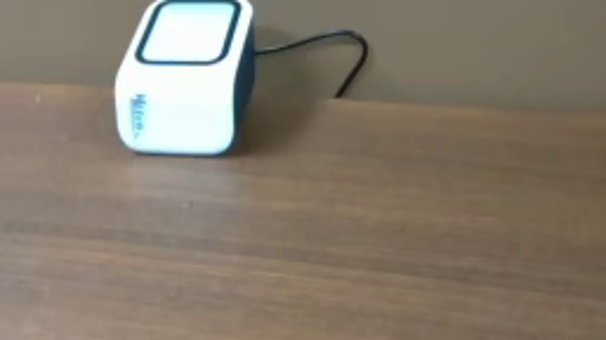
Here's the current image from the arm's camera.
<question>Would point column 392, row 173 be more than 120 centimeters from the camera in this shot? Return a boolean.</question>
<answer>False</answer>
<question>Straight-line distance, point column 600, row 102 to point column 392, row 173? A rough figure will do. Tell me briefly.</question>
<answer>I get 21 centimeters.</answer>
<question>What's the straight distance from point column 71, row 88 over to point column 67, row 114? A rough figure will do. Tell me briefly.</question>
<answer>~6 centimeters</answer>
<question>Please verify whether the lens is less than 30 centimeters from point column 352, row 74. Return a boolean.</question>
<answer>False</answer>
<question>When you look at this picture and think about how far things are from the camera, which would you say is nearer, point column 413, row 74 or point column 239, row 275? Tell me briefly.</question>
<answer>Point column 239, row 275 is closer.</answer>
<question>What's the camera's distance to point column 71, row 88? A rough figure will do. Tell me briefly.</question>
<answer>Estimated at 70 centimeters.</answer>
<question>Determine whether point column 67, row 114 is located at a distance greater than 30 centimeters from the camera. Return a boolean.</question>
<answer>True</answer>
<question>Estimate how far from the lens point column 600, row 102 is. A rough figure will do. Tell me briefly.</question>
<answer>I'd say 63 centimeters.</answer>
